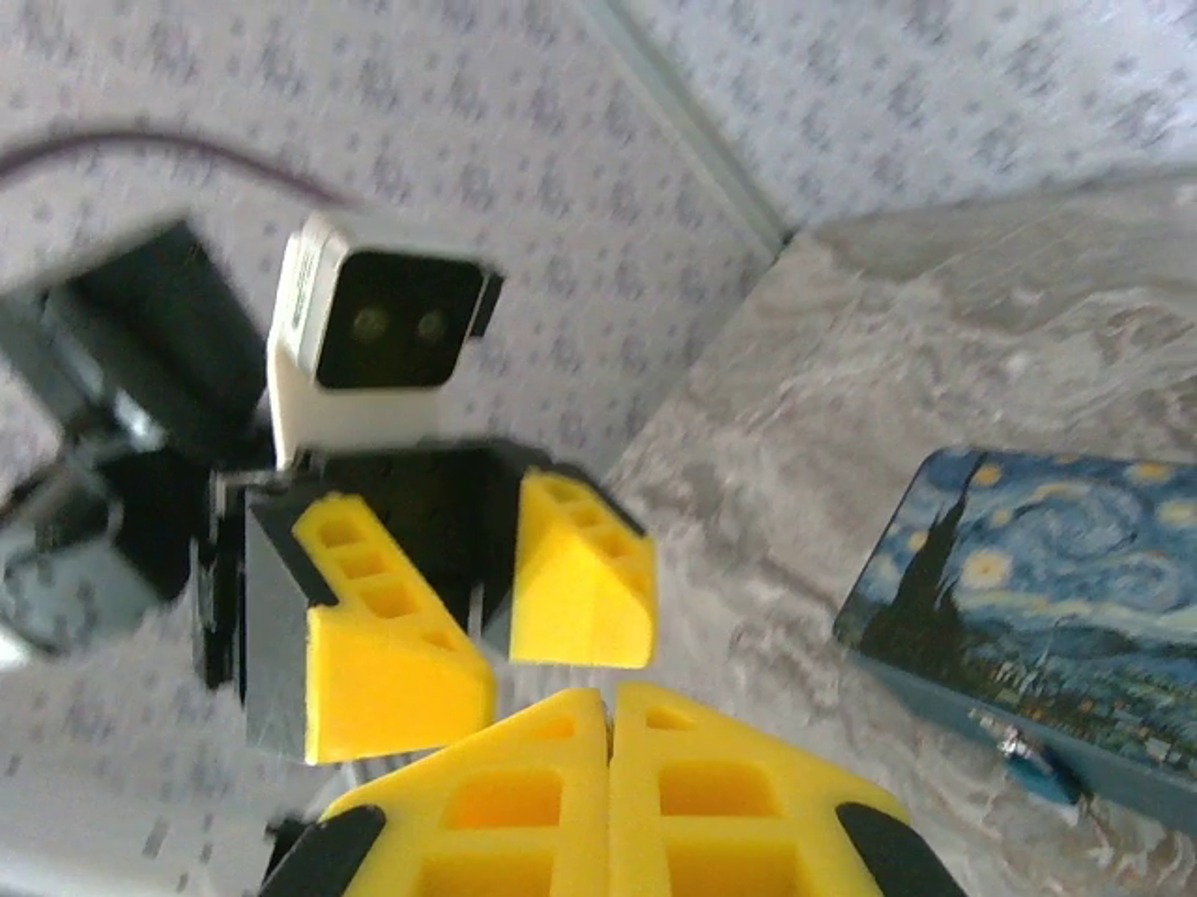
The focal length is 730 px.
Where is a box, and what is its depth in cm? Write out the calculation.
Position in the image: (1020, 606)
Edge pixels: (1012, 771), (1034, 454)
Span in the image = sqrt((1034 - 1012)**2 + (771 - 454)**2) = 318 px
Actual span ~ 14.6 cm
Distance = focal length * actual span / span in the image = 730 * 14.6 / 318 = 33.5 cm
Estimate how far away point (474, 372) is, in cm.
77.1
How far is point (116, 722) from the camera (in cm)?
64.4
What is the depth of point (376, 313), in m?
0.165
